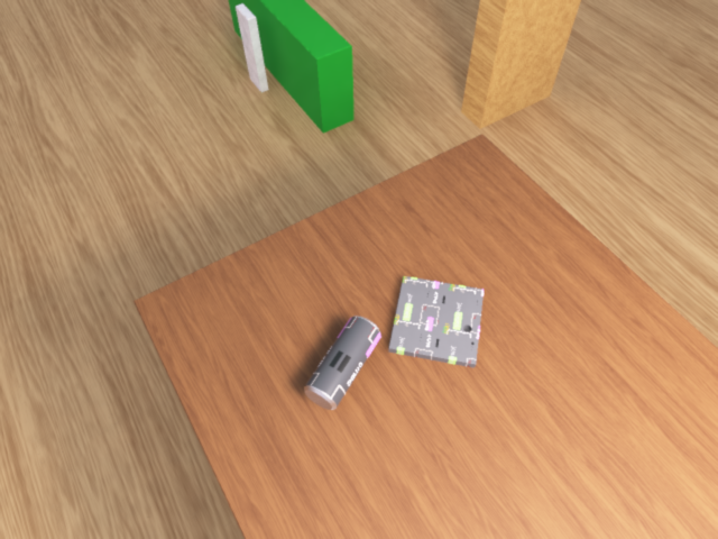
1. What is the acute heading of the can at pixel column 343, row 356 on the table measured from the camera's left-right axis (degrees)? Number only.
60
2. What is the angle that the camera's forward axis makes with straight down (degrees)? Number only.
34
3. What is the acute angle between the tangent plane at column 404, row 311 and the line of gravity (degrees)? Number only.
90
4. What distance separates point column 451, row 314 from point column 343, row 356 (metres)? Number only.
0.19
